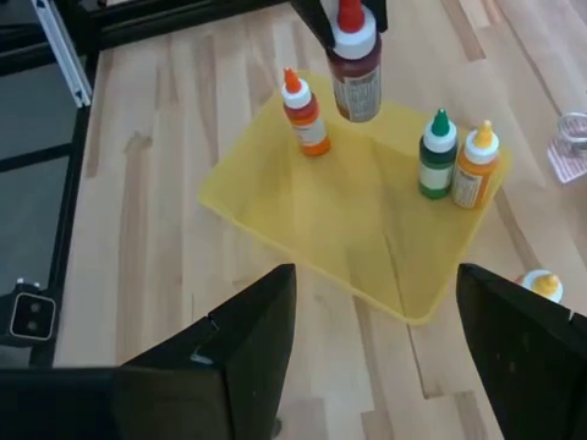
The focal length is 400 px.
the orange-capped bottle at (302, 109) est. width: 3.3 cm
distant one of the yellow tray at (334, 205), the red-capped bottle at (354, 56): The yellow tray
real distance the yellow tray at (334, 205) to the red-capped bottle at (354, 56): 22.5 cm
